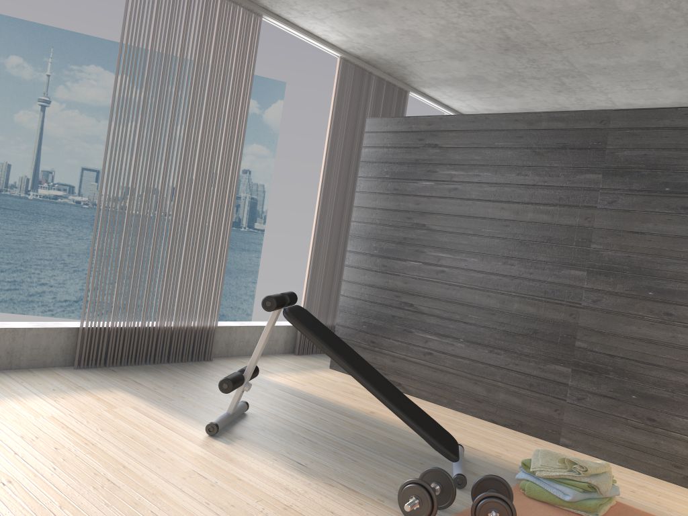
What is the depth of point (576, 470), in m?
2.838
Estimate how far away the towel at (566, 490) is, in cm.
290.5
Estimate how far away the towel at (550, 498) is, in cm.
288.1
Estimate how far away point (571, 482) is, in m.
2.886
